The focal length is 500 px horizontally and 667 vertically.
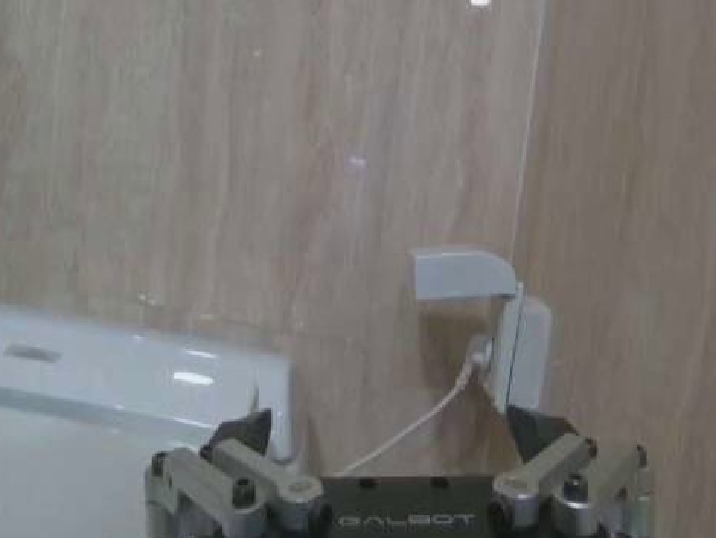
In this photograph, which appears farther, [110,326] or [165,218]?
[165,218]

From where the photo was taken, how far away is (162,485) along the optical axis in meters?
0.151

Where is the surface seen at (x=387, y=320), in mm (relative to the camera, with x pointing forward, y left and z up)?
(642, -39, -50)

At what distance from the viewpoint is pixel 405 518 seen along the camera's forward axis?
0.129 meters

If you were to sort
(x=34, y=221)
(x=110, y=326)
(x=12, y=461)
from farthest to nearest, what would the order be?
(x=34, y=221) → (x=110, y=326) → (x=12, y=461)

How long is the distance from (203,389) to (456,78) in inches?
17.10

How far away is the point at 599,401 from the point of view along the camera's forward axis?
0.433 metres

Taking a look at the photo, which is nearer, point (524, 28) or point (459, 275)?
point (459, 275)

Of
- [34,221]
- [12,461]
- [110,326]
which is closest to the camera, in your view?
[12,461]

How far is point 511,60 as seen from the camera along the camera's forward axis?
25.37 inches

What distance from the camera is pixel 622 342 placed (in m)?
0.416

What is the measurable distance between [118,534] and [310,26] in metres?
0.494

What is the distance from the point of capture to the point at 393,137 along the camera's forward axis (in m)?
0.638

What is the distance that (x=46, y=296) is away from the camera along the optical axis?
632mm

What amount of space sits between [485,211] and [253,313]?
31.8cm

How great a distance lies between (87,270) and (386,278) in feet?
1.245

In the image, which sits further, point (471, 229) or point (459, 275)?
point (471, 229)

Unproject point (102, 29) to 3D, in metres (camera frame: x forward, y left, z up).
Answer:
(0.616, 0.316, 0.222)

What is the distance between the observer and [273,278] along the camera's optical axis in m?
0.638

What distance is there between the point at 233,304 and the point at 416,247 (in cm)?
24.2

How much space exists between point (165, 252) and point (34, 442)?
0.327 meters

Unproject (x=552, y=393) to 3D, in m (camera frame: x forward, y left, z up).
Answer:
(0.508, -0.203, -0.098)

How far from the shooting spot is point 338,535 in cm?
12.5
